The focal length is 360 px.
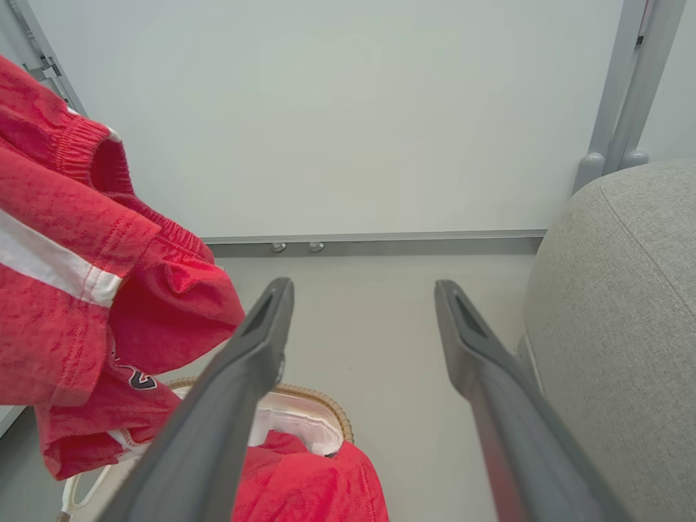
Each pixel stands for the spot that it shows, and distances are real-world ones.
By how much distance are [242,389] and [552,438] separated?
0.059 metres

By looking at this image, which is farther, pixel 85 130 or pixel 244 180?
pixel 244 180

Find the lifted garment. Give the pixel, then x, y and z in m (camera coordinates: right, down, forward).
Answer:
[11,254], at (-0.143, -0.003, 0.147)

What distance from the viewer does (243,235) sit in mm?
849

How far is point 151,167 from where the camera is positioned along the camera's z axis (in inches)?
30.18

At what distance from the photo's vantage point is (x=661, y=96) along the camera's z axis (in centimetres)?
52.8

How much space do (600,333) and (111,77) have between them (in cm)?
84.6

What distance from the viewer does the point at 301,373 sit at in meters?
0.624

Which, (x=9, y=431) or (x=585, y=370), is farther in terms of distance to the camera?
(x=9, y=431)

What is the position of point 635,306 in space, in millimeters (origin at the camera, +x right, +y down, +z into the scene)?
(220, 35, 264)

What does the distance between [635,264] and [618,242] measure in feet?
0.102

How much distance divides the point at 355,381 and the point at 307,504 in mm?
287

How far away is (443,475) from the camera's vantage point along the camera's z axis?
466 millimetres

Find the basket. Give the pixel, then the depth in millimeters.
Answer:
(312, 405), 427 millimeters

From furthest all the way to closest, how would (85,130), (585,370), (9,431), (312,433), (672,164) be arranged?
(9,431) → (312,433) → (672,164) → (585,370) → (85,130)

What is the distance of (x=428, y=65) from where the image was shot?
558 millimetres

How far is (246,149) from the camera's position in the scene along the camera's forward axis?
2.313 ft

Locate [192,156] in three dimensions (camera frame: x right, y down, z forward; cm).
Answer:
(-32.1, -21.5, 73.4)

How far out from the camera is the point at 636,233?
29.4 centimetres
